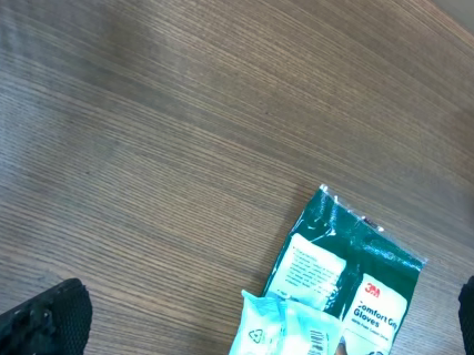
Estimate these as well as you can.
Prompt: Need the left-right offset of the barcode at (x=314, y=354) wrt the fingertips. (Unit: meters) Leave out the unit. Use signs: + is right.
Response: 0.028

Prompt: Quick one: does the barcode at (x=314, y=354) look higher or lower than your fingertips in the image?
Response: lower

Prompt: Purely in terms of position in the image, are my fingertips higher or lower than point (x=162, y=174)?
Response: lower

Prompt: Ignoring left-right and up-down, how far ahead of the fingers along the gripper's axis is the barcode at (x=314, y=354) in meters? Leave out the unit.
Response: 0.103

